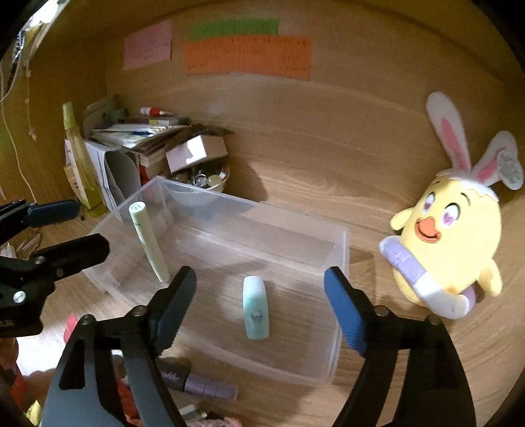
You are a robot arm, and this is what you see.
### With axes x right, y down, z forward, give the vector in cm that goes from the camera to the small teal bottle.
-0.2, 9.0, 19.1

